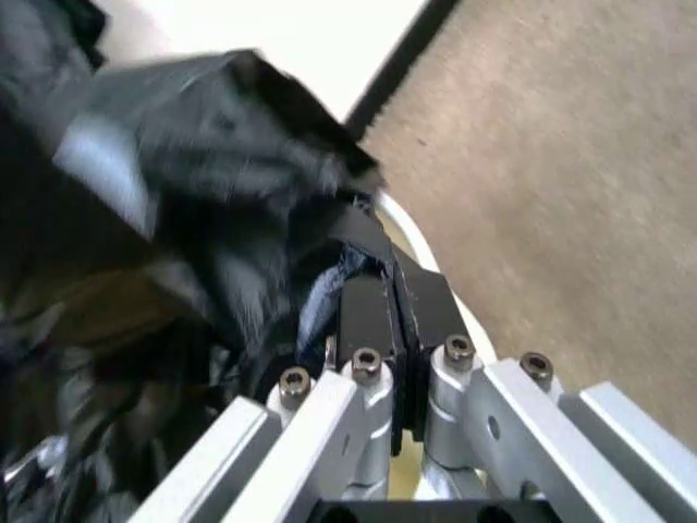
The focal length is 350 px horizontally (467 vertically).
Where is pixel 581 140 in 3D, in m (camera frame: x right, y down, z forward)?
(0.298, -0.118, 0.444)

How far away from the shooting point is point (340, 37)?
1.826 ft

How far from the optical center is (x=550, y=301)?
1.412 feet

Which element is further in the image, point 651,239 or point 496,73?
point 496,73

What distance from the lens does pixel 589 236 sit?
16.43 inches

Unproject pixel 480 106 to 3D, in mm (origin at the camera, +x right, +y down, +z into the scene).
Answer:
(208, -182, 541)

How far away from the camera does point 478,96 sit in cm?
54.6

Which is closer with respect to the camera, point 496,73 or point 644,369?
point 644,369

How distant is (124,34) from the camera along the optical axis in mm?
431

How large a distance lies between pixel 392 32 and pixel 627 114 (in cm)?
35.0

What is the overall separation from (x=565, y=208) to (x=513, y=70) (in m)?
0.182

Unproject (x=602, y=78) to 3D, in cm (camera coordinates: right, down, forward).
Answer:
(32.4, -17.5, 44.1)

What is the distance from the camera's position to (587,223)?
422 millimetres

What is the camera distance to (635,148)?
0.406 metres

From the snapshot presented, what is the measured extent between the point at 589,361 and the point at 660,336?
0.066 meters

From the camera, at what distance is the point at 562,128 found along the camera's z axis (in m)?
0.460

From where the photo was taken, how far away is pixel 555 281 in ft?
1.411

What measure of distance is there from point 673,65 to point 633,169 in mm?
97

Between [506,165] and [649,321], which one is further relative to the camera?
[506,165]

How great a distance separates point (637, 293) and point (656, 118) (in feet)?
0.508

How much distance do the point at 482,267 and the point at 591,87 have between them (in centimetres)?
21.6
